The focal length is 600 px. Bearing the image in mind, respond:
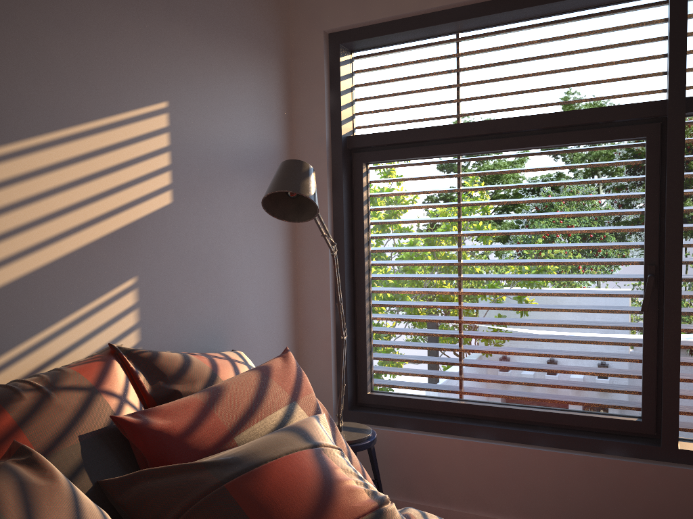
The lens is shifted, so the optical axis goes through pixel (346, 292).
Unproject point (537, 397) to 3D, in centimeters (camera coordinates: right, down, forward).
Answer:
(88, 48, 275)

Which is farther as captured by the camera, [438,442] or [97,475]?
[438,442]

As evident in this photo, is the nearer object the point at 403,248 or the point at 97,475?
the point at 97,475

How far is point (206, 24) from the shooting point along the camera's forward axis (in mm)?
2420

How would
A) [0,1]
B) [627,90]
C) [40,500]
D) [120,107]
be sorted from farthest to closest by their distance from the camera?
[627,90] > [120,107] > [0,1] > [40,500]

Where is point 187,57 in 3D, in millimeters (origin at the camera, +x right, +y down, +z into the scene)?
(-616, -915, 2326)

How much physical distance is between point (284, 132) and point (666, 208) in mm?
1729

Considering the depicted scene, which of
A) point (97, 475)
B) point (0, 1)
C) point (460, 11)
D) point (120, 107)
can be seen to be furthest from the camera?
point (460, 11)

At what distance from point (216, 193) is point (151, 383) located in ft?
3.18

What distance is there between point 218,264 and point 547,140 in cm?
151

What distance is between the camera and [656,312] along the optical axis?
2.46m

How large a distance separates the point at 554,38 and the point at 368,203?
1.12 metres

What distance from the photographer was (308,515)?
4.26ft

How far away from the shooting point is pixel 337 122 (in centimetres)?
295

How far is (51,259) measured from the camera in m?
1.81

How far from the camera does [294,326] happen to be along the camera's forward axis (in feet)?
10.0

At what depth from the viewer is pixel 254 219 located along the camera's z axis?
273cm

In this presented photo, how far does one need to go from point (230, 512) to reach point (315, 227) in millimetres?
1890

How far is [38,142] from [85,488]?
102 cm

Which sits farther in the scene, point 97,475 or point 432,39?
point 432,39

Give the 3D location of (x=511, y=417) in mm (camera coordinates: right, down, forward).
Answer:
(760, 580, 2763)

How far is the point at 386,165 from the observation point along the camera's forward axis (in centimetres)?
299

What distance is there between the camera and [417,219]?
2.94 m
